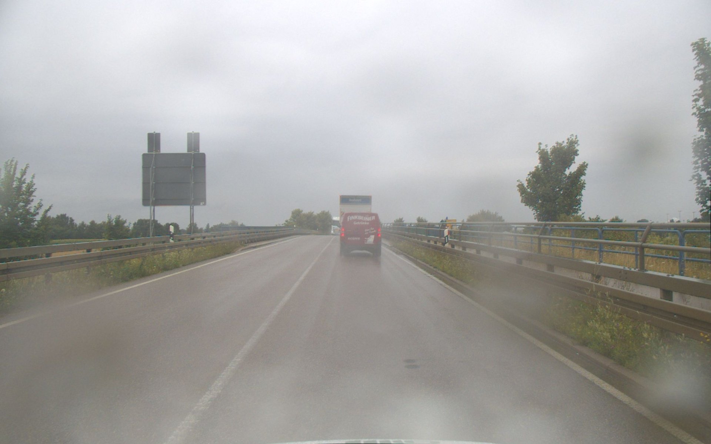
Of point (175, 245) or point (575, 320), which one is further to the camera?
point (175, 245)

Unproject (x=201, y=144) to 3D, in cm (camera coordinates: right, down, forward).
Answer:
(-762, -336, 2850)

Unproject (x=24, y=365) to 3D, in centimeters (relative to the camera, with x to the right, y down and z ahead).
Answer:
(-348, 145, 617)

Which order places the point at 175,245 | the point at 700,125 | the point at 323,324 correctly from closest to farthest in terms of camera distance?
the point at 323,324 → the point at 700,125 → the point at 175,245

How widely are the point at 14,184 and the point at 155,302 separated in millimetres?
18578

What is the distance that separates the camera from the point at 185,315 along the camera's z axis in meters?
9.66

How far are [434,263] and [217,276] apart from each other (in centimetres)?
715

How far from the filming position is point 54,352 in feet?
22.3

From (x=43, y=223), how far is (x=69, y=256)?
1612 centimetres

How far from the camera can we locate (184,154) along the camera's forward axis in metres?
28.5

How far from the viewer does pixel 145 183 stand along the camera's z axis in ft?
93.1

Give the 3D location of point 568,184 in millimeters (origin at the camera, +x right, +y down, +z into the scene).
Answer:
(11732, -1844, 33821)

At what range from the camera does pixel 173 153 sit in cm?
2845

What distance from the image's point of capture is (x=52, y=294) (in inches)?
442

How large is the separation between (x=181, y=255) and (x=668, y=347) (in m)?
17.0

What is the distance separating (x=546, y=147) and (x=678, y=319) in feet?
98.8

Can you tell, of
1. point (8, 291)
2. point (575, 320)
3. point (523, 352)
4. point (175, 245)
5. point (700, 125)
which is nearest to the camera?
point (523, 352)

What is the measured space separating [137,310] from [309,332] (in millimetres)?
3668

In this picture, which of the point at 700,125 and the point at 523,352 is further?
the point at 700,125

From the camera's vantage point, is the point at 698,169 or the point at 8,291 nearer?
the point at 8,291

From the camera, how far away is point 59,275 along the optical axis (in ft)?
41.8

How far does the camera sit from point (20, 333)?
312 inches

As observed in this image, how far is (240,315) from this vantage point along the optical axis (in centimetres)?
954
